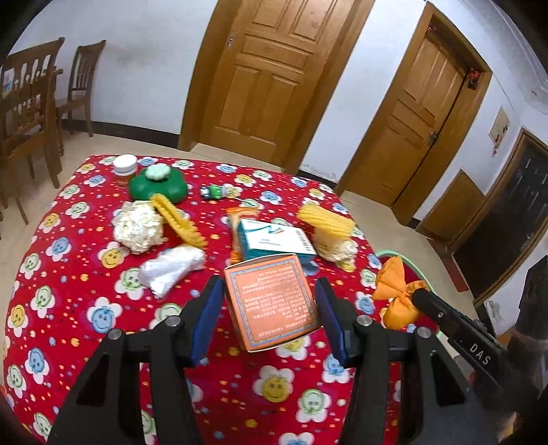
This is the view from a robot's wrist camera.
Could you check if the orange box at x=271, y=301 is closer to the camera than 22 cm? (Y/N)
Answer:
Y
Could you check if the spot at x=233, y=130 is closer to the camera than 270 cm? (Y/N)
Answer:
Y
Could you check if the spot at x=198, y=304 is closer to the camera than 3.6 cm? (Y/N)
Answer:
N
Could you check if the spot at x=316, y=250 is closer to the camera than 10 cm? (Y/N)
Answer:
N
Could you check if the spot at x=146, y=221 is closer to the camera than 40 cm? (Y/N)
Answer:
Y
